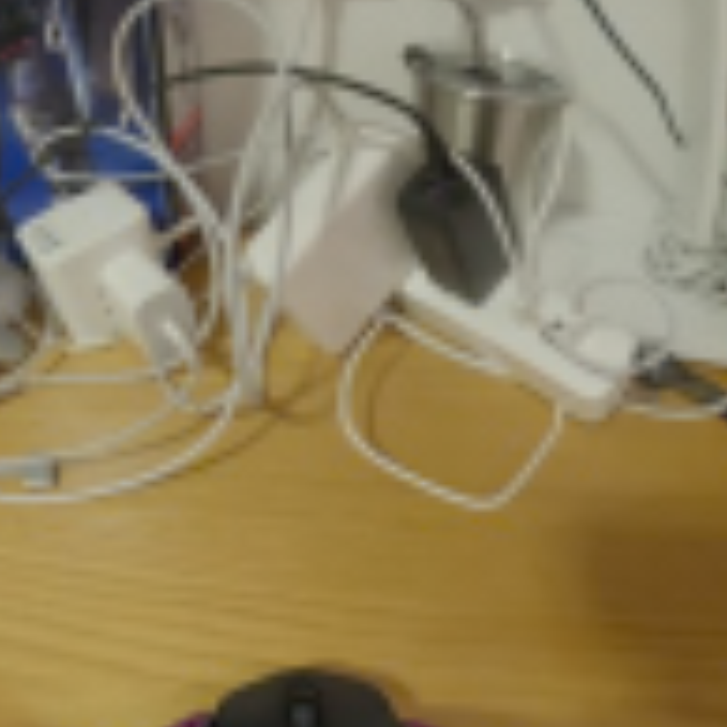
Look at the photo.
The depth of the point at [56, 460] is 0.26m.
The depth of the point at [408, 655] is 0.21m.
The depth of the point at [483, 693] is 0.20m.
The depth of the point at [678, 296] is 0.37m.
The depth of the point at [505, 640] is 0.22m.
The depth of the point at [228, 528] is 0.25m.
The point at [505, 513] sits 0.26m from the camera.
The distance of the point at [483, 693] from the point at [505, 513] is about 0.08m.
